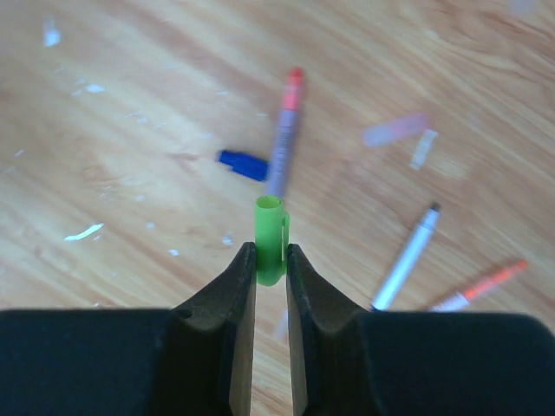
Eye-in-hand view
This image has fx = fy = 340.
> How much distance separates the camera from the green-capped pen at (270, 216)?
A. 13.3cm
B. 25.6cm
A
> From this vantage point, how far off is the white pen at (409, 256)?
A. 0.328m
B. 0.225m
B
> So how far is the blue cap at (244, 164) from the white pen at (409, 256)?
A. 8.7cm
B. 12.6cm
B
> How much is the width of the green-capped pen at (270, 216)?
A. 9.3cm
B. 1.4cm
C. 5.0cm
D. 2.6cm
B
